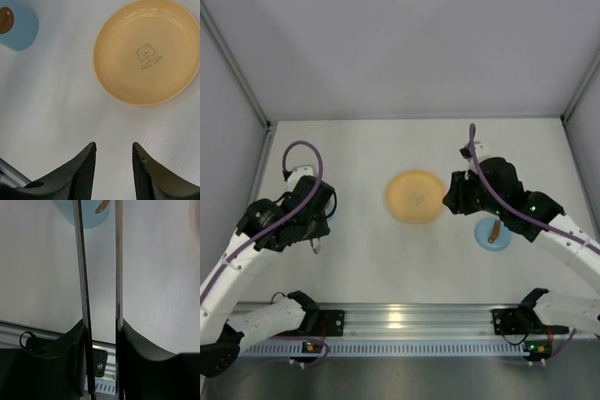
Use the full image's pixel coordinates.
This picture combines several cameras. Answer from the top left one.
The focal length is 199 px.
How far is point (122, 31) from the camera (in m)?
0.386
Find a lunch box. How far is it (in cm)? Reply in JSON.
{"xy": [4, 21], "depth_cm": 38.0}
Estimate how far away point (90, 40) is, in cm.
41.6
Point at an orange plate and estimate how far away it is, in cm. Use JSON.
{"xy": [149, 50], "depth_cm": 37.1}
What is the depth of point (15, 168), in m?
0.446
